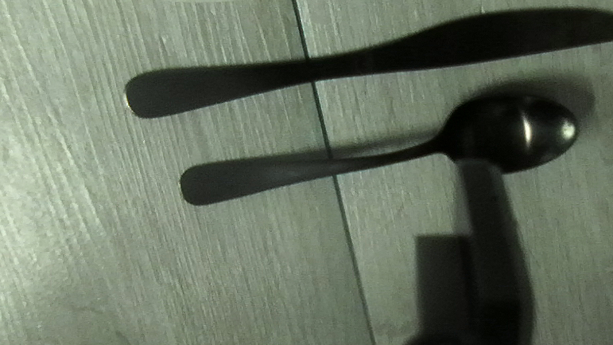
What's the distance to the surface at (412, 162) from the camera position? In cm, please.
42.6
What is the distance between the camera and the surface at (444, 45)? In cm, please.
40.4
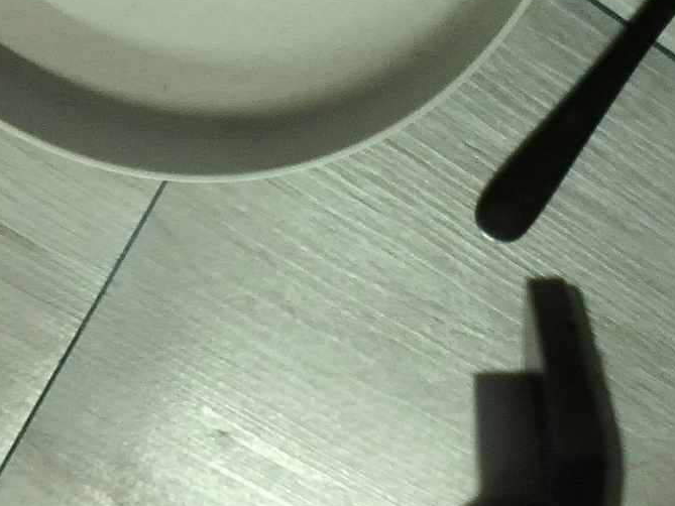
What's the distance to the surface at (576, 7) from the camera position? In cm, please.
37.1
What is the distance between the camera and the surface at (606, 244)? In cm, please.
39.9
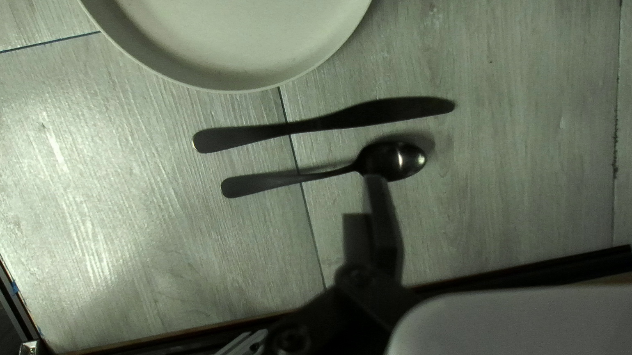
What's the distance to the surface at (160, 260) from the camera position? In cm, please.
45.8
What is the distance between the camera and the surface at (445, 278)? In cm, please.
46.8
